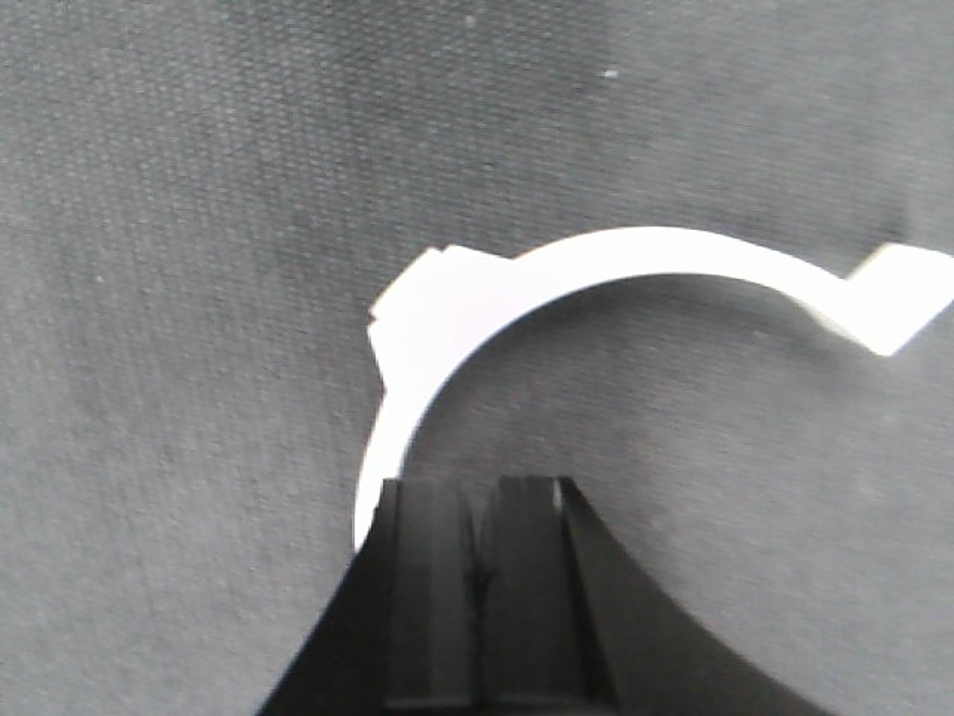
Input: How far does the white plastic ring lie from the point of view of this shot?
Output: In this image, the depth of the white plastic ring is roughly 14.6 cm.
